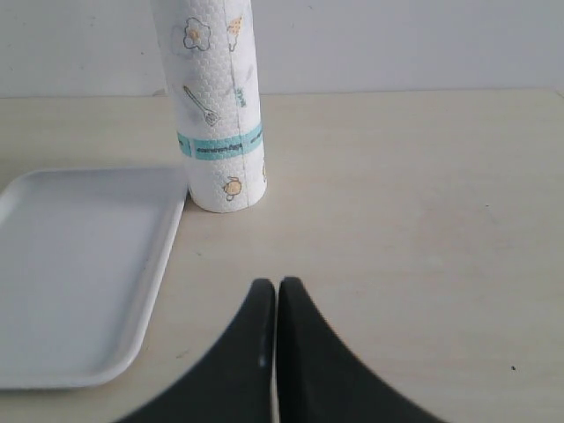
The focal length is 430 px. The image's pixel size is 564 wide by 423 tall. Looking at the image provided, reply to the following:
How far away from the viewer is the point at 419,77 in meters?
0.627

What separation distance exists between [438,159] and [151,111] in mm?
397

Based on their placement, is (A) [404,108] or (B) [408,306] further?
(A) [404,108]

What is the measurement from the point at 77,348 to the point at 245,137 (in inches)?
8.36

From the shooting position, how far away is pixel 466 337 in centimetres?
29.9

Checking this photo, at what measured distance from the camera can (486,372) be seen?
27.8cm

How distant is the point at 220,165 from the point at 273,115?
21.9 centimetres

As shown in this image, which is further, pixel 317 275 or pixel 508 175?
pixel 508 175

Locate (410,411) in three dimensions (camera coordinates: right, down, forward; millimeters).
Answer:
(18, 31, 62)

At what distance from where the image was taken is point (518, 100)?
601 mm

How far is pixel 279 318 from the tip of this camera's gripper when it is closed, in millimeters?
25

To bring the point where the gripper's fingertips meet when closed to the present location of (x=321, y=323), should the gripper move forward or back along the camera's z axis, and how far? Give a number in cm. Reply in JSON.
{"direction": "back", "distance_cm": 2.8}

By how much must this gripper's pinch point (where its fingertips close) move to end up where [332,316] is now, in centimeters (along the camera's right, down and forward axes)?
(3.8, 5.9, 19.7)

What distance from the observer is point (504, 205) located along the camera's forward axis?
41.4 cm

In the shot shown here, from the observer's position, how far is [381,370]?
282 mm

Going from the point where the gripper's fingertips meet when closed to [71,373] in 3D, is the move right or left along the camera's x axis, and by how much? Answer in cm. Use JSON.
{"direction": "left", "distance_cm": 13.8}

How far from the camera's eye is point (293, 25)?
595 millimetres

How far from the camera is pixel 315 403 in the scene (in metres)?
0.064

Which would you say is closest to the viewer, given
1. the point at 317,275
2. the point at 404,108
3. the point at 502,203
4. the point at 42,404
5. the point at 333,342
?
the point at 333,342

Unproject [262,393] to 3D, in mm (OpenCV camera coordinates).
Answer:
(-3, 31, 67)

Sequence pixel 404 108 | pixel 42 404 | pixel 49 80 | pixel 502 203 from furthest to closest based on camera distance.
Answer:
1. pixel 49 80
2. pixel 404 108
3. pixel 502 203
4. pixel 42 404

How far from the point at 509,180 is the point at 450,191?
6.6cm

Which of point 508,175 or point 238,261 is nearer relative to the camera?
point 238,261

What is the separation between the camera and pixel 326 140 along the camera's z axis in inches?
21.01

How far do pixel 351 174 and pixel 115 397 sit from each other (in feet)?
0.996

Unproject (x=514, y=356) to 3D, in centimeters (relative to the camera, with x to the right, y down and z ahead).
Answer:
(15.2, 10.7, 28.5)

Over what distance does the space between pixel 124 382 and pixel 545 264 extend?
32.5 cm
